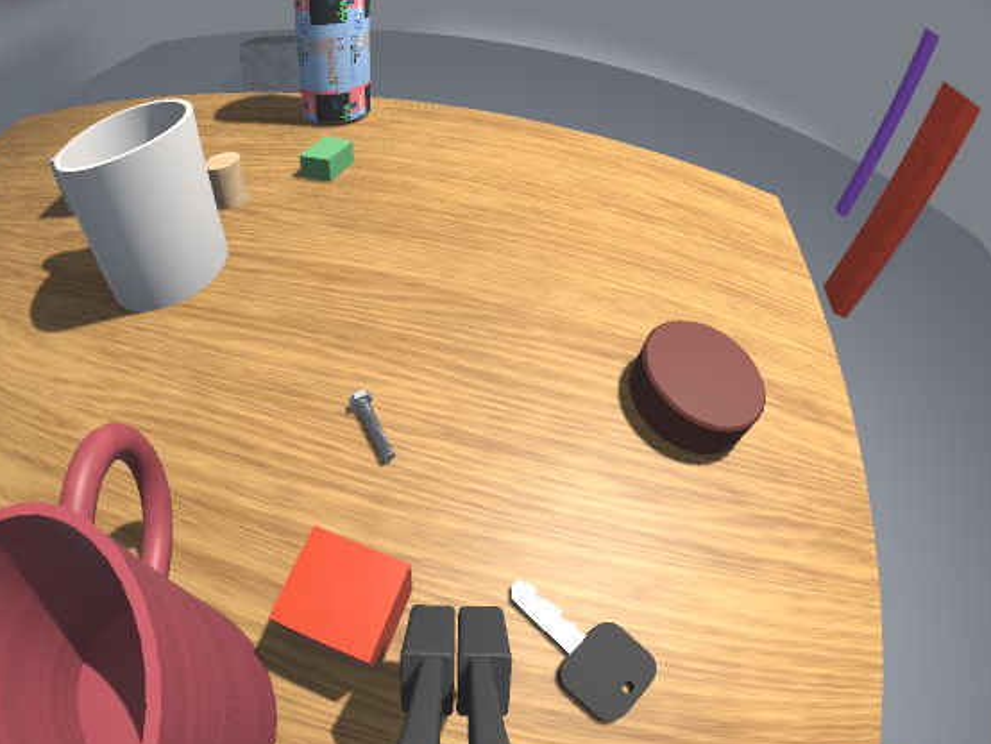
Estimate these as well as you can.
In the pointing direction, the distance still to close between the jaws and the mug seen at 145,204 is 5.7 centimetres.
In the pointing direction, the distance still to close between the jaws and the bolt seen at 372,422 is 6.2 centimetres.
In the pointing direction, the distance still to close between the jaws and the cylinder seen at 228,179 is 13.5 centimetres.
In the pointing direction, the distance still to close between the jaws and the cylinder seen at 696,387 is 6.6 centimetres.
